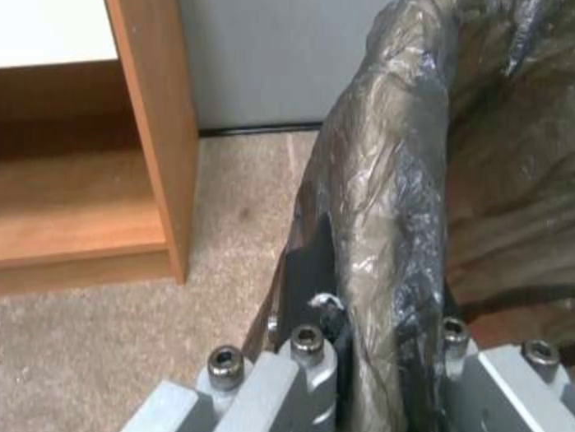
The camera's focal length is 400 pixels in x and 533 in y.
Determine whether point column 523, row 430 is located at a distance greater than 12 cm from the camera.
Nope

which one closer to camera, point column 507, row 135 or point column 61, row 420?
Point column 507, row 135

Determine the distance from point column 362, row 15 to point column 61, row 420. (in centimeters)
About 66.4 cm

